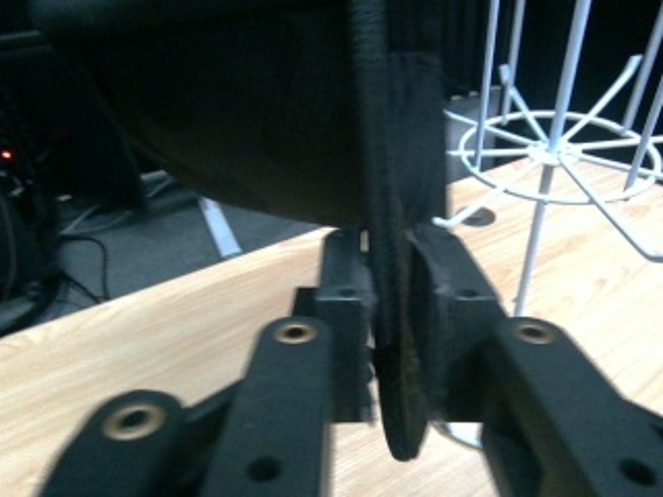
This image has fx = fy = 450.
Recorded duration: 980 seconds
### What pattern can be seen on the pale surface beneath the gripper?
It has a streaky wood-grain pattern.

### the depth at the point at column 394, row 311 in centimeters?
About 8.9 cm

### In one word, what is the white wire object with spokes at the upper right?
Rack

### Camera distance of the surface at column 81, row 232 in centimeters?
About 159.4 cm

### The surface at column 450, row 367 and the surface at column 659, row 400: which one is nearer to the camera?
The surface at column 450, row 367

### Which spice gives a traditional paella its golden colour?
Saffron

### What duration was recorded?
980 seconds

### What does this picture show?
A black gripper holds a dark, curved object above a light wooden surface, with a white wire rack standing to the right.

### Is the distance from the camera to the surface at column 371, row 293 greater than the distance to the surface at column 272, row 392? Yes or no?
Yes

